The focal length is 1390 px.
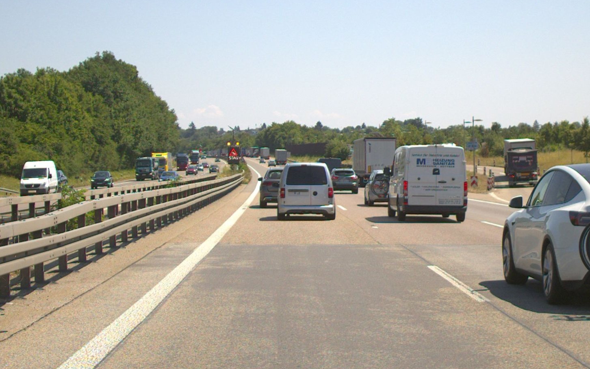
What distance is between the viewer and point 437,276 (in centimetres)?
1953

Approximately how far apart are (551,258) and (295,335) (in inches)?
190

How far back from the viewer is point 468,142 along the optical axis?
132 ft

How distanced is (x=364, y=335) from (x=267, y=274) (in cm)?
725

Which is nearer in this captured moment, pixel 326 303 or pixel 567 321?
pixel 567 321

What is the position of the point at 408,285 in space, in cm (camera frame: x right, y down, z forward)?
(148, 131, 1820)

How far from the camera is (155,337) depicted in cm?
1253

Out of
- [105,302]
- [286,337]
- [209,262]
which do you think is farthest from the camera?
[209,262]

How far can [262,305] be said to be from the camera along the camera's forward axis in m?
15.5

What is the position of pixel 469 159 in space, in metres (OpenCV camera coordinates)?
(5.02, -0.72, 40.02)

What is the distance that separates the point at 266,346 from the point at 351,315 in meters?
2.64

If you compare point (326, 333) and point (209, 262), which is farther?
point (209, 262)

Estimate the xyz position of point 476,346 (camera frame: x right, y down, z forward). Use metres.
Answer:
(1.55, 1.38, 11.93)

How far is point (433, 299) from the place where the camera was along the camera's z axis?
635 inches

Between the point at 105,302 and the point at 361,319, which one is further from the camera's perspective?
the point at 105,302

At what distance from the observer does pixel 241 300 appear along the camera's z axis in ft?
52.5

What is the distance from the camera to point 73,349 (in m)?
11.8

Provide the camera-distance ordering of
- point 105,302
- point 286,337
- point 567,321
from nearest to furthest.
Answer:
point 286,337, point 567,321, point 105,302

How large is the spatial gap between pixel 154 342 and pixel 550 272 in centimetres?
625

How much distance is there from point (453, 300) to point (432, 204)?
23.9m

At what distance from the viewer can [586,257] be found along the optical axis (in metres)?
14.5

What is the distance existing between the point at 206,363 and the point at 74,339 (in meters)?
2.22

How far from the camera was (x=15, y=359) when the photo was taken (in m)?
11.2
